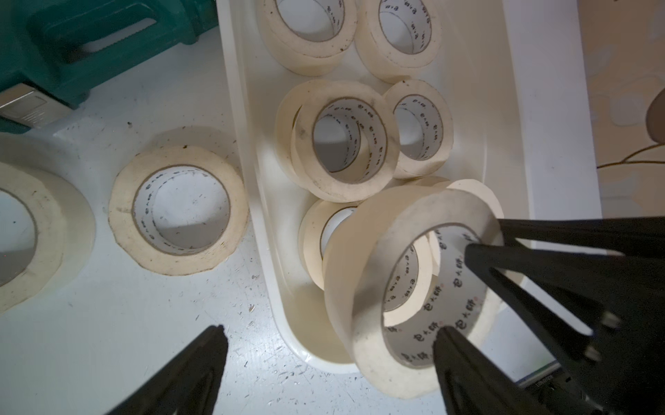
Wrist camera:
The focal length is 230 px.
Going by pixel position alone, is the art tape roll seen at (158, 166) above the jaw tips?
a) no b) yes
b
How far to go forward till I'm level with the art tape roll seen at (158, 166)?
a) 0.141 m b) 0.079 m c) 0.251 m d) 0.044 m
a
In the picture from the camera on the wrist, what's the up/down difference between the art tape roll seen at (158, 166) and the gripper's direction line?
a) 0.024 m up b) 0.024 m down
a
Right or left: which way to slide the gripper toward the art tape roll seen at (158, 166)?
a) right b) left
b
